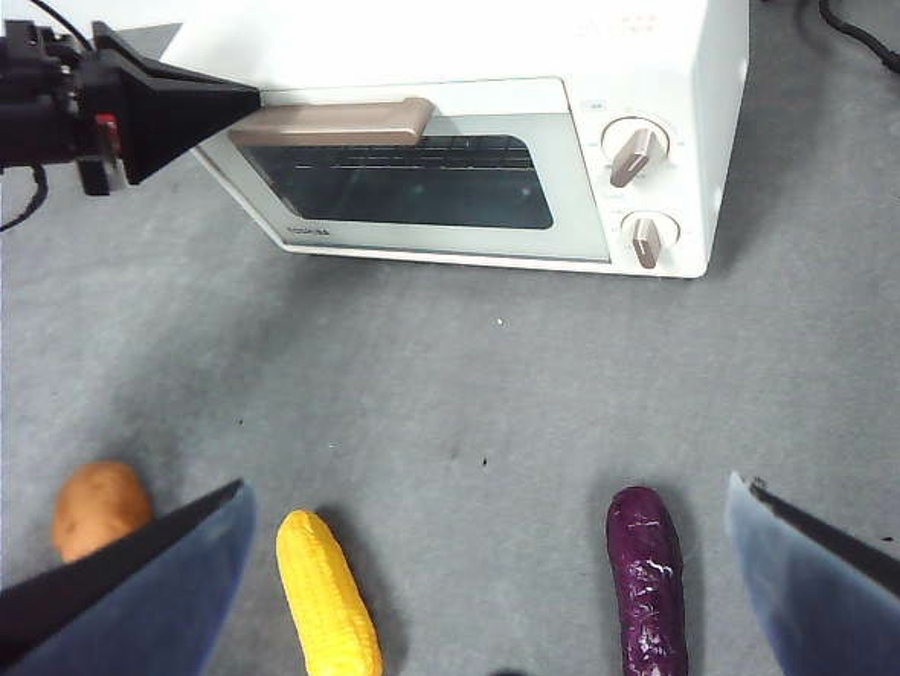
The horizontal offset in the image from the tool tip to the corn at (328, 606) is four inches left.
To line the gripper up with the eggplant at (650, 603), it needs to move three inches right.
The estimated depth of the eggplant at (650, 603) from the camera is fifteen inches.
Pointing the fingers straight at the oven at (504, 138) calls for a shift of zero inches right and two inches up.
